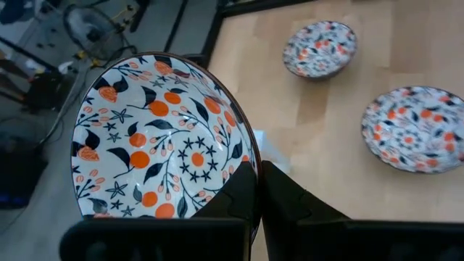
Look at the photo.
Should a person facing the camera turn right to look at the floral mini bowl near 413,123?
no

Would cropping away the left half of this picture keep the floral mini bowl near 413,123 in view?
yes

